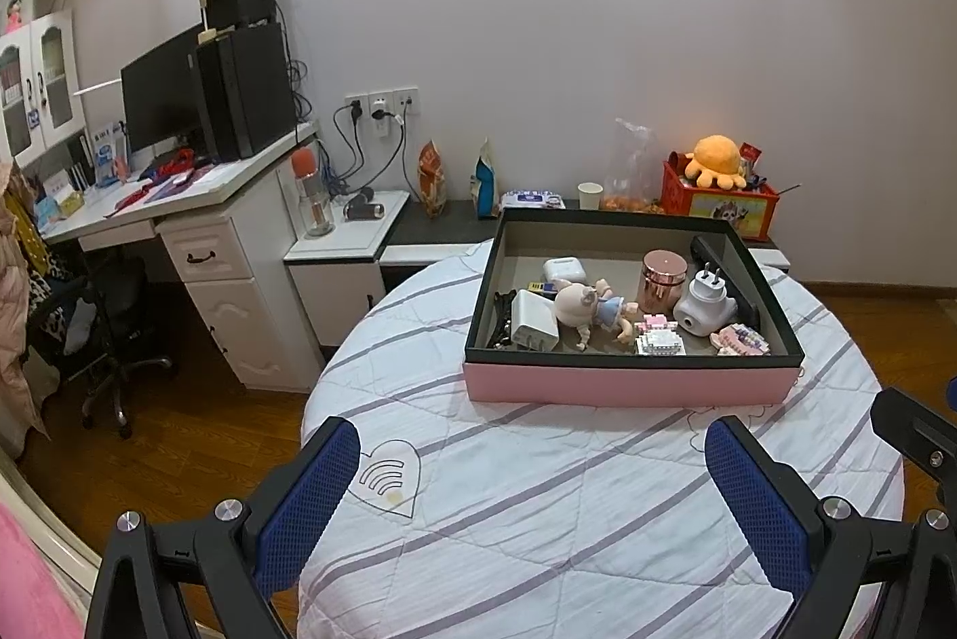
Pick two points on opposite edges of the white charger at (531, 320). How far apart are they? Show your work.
Physical span ≈ 4.2 cm
Edges: (511, 320), (555, 320)
Span in the image = 555 − 511 = 44 px
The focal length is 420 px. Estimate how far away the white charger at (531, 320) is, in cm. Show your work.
Distance from the camera = focal length × physical span / span in the image = 420 × 4.2 / 44 = 40.1 cm
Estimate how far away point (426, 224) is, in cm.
123.6
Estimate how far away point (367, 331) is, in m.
0.411
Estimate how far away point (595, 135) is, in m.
1.228
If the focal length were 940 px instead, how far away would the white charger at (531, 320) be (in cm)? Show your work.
Distance from the camera = focal length × physical span / span in the image = 940 × 4.2 / 44 = 89.7 cm
